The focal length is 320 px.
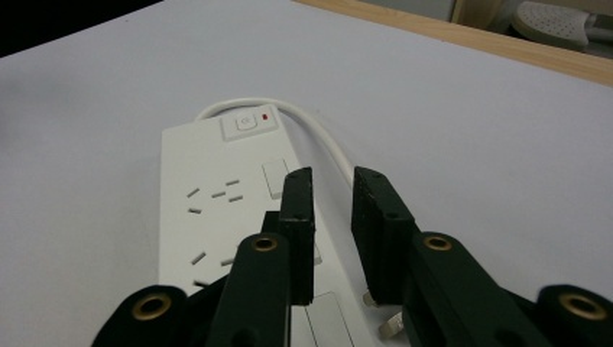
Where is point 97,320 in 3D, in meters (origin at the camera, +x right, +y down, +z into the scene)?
(-0.106, 0.075, 0.159)

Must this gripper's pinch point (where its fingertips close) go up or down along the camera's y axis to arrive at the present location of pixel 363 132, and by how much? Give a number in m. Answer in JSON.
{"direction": "up", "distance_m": 0.038}

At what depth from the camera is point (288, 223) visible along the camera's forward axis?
7.7cm

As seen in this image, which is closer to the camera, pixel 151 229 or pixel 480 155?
pixel 151 229

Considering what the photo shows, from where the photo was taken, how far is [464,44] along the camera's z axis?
1.186ft

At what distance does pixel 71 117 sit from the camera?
0.932 ft

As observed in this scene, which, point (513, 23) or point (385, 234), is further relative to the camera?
point (513, 23)

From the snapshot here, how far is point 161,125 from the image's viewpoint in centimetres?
26.7

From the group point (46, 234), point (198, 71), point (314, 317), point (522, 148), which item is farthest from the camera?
point (198, 71)

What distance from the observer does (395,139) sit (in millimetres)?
235

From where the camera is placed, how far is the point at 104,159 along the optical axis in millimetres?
242

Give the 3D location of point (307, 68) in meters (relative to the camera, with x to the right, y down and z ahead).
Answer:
(0.001, -0.105, 0.315)

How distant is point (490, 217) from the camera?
0.605ft

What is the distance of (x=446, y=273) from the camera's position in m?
0.061

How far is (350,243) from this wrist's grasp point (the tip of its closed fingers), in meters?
0.076

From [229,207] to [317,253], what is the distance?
0.185ft

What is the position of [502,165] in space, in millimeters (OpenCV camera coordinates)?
(133, -5, 211)

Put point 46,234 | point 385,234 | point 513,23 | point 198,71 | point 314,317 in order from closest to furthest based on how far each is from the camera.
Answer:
point 385,234
point 314,317
point 46,234
point 198,71
point 513,23

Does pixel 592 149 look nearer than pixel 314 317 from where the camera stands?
No

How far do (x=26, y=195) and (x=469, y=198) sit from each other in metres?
0.301

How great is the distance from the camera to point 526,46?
1.140 feet

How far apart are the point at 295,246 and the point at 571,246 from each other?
0.570 ft

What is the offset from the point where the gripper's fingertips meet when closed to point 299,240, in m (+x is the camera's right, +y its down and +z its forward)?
(-0.010, 0.010, -0.035)

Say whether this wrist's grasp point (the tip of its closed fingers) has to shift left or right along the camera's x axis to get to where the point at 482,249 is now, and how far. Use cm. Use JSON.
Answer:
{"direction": "right", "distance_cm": 8.8}

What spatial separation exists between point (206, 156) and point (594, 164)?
0.255m

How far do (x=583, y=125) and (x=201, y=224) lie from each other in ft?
0.910

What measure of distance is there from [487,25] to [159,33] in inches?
68.65
